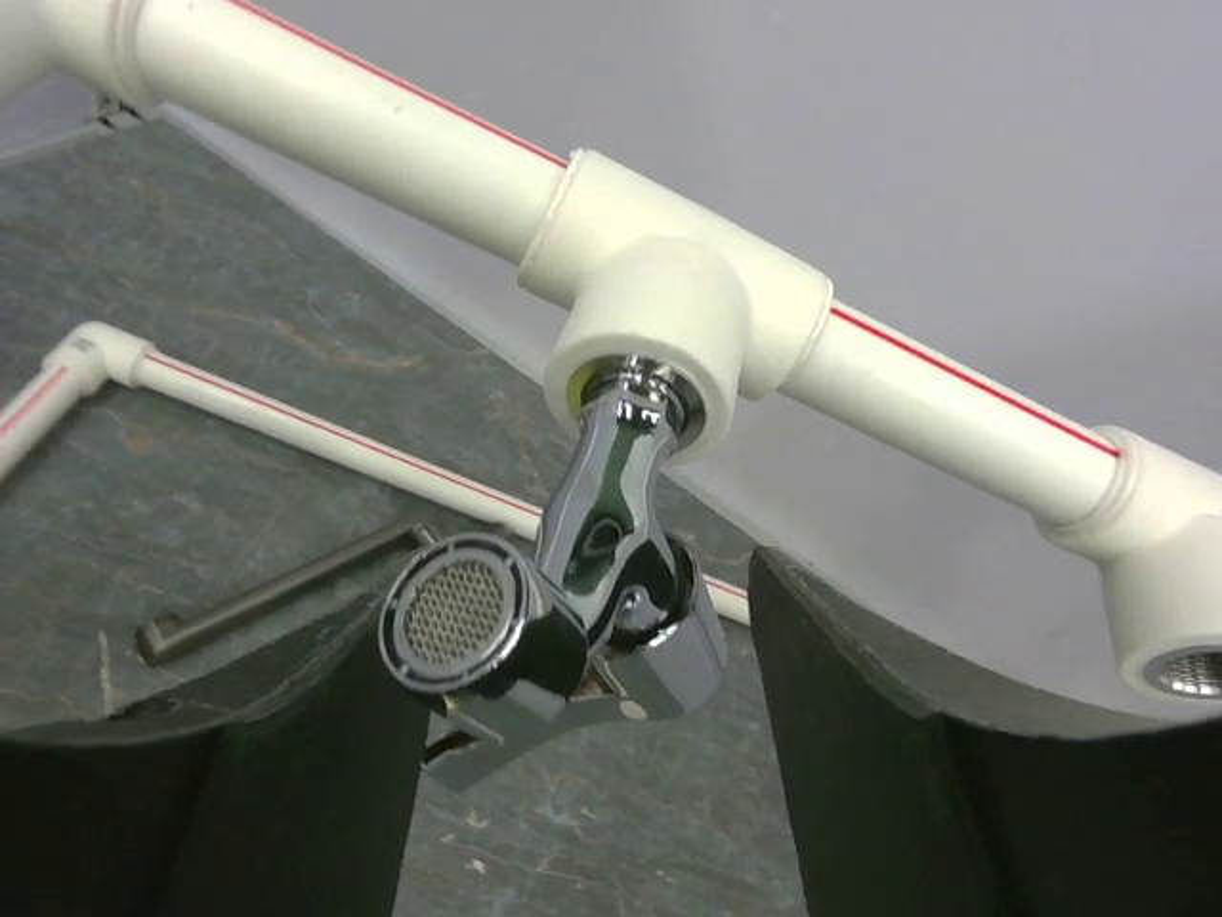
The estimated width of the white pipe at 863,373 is 2.3 centimeters.
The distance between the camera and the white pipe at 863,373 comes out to 16.8 centimeters.
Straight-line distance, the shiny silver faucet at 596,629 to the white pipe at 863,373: 9.0 centimeters.
